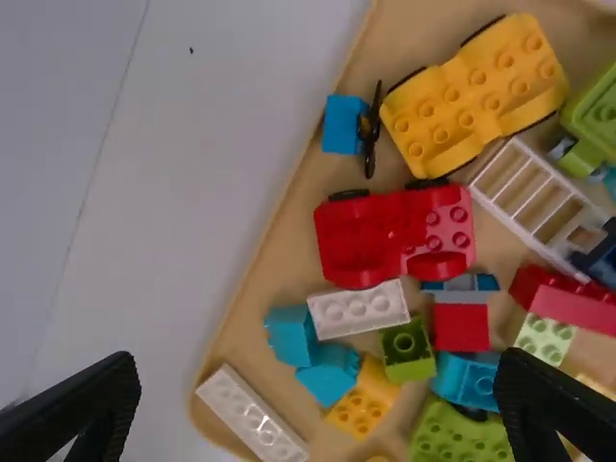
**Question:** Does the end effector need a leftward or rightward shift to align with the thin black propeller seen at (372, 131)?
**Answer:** right

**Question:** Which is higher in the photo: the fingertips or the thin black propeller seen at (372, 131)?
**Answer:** the thin black propeller seen at (372, 131)

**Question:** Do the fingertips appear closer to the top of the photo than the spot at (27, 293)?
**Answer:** no

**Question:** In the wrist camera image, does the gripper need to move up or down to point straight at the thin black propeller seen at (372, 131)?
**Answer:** up

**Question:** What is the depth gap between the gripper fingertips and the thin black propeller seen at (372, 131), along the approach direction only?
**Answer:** 0.16 metres

